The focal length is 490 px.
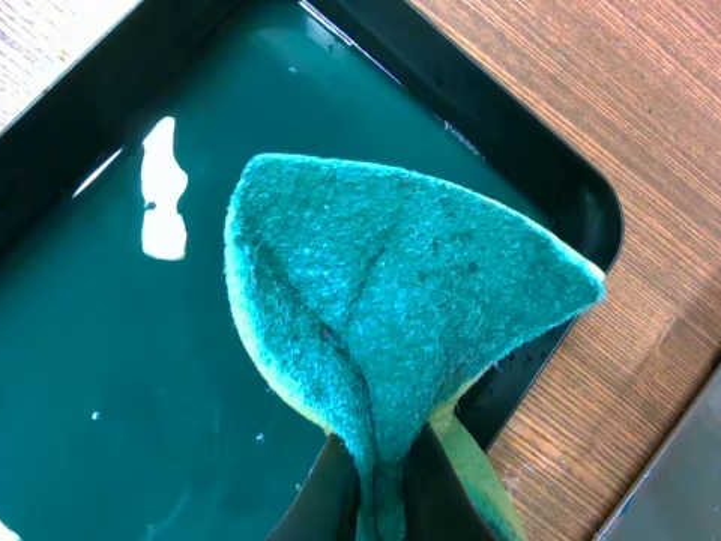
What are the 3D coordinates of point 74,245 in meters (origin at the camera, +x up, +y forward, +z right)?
(0.009, 0.191, -0.109)

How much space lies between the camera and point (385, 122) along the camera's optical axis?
0.701ft

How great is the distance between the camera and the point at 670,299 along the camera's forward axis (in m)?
0.231

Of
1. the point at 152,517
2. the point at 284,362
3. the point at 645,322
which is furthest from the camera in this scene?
the point at 645,322

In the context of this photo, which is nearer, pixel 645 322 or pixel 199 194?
pixel 199 194

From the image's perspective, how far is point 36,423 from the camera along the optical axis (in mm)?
183

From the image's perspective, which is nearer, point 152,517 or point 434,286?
point 434,286

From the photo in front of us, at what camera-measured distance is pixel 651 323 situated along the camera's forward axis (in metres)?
0.228

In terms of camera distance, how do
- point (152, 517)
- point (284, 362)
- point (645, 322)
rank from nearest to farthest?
1. point (284, 362)
2. point (152, 517)
3. point (645, 322)

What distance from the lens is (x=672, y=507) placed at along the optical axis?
0.715ft

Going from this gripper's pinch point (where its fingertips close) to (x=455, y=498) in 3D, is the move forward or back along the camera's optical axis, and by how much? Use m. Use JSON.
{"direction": "back", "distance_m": 0.032}

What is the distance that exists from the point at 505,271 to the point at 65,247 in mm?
170

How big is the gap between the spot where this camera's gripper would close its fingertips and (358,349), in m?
0.021

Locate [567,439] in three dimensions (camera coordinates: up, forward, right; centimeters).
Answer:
(-7.7, 21.6, 9.4)

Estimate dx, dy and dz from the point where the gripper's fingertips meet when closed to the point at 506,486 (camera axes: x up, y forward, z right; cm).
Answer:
(-6.1, 11.5, 6.0)

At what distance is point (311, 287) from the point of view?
0.095m

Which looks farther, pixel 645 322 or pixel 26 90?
pixel 645 322

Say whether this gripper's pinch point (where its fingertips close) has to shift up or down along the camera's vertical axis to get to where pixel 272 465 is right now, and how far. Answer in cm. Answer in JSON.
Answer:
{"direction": "down", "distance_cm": 4.3}

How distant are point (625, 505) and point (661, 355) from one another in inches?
2.83

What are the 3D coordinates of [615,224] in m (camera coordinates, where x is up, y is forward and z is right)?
(0.018, 0.182, 0.098)

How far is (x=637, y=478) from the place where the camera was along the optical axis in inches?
8.60

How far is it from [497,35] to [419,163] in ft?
0.260

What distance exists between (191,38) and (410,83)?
0.091 m

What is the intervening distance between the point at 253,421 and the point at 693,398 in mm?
207

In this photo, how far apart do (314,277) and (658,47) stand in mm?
251

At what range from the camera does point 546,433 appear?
0.214m

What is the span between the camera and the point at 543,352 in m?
0.175
